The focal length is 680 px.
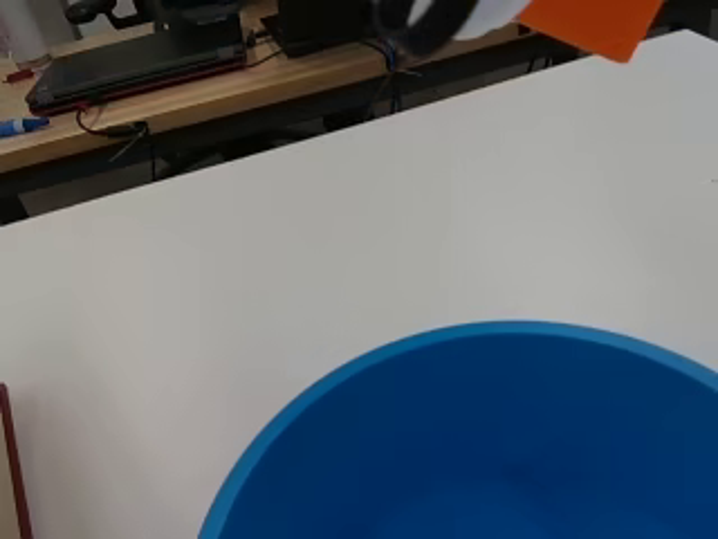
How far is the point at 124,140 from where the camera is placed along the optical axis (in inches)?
41.43

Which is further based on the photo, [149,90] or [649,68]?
[149,90]

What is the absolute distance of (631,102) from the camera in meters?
0.555

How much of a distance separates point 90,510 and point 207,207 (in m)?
0.268

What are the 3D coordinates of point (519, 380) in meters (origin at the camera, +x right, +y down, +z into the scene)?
(0.057, 0.041, 0.249)

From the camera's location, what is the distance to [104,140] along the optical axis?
1.048 meters

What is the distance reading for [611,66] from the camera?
2.001 ft

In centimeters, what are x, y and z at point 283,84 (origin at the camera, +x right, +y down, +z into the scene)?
(-12.2, -28.8, 106.0)

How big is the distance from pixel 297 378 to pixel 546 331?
179 mm

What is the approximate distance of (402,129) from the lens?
1.934ft

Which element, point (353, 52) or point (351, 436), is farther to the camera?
point (353, 52)

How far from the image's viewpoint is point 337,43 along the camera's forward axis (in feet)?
3.679

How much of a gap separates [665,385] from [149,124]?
96.9cm

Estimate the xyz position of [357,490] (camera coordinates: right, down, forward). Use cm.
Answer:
(-0.2, 8.3, 25.7)

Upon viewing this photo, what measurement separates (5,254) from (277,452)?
0.420 meters

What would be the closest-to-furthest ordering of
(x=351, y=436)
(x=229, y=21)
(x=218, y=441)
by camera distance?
(x=351, y=436), (x=218, y=441), (x=229, y=21)

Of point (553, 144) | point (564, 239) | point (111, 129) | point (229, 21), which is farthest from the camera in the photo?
point (229, 21)

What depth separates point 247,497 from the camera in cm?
20.3

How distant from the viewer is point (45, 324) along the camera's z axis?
0.460 meters

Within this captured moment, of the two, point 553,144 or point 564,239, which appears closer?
point 564,239

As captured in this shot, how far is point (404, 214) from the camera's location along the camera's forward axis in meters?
0.487

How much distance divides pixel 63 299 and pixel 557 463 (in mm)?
358

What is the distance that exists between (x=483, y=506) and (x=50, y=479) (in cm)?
22.3
